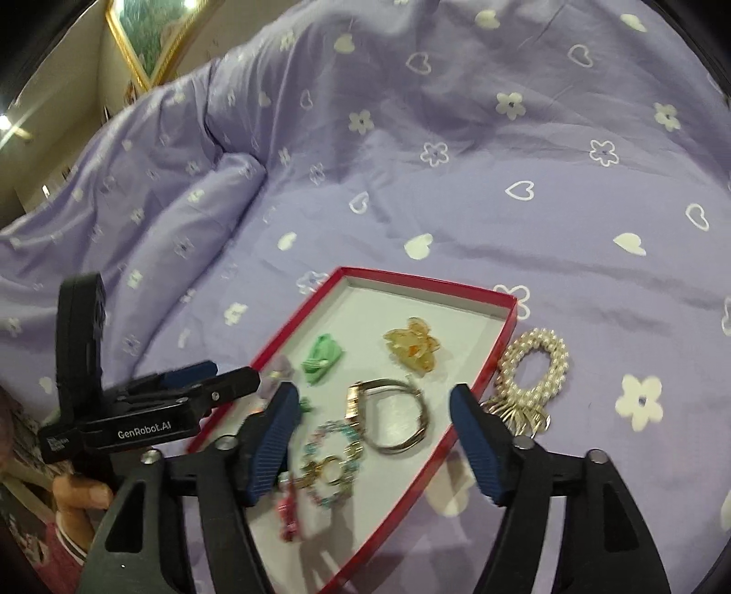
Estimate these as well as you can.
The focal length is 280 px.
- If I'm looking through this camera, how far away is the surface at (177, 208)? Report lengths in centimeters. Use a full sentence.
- The surface at (177, 208) sits 52.4cm from the camera.
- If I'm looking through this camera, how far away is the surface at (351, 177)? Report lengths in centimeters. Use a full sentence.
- The surface at (351, 177) sits 43.8cm from the camera.
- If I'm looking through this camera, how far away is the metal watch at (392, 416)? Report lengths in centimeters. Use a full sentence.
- The metal watch at (392, 416) sits 20.4cm from the camera.
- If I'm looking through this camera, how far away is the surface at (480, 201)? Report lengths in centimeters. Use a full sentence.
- The surface at (480, 201) sits 29.9cm from the camera.
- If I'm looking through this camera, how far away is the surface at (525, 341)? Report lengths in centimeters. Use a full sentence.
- The surface at (525, 341) sits 18.6cm from the camera.
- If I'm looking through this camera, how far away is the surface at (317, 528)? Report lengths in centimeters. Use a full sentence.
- The surface at (317, 528) sits 15.7cm from the camera.
